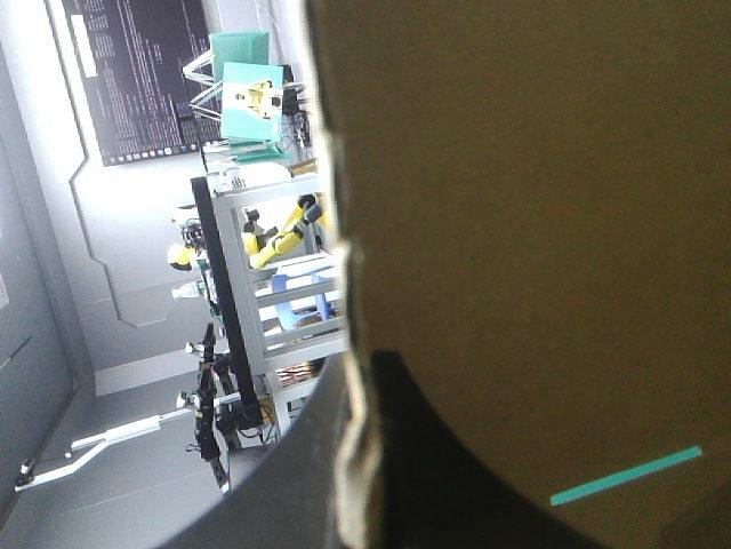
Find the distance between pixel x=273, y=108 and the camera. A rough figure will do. 2.9m.
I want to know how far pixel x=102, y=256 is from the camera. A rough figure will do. 4.6m.
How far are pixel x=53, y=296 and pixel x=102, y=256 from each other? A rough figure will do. 0.5m.
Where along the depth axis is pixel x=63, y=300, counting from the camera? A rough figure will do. 4.5m.
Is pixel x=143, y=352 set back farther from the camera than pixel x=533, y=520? Yes.
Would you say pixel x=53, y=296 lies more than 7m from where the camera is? No.
